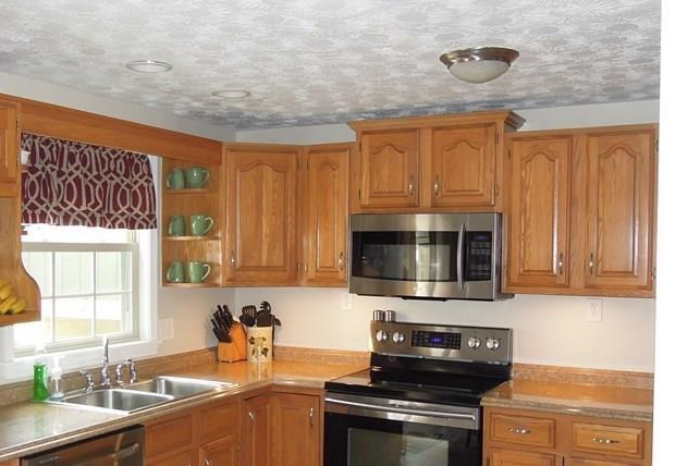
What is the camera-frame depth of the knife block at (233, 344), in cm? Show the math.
Edge pixels: (235, 322), (234, 362)
True size across the line of sight ≈ 23.4 cm
Size in the image = √((235 − 234)² + (362 − 322)²) = 40 px
Focal length ≈ 770 px
Distance from the camera = focal length × true size ÷ size in the image = 770 × 23.4 ÷ 40 = 450.4 cm
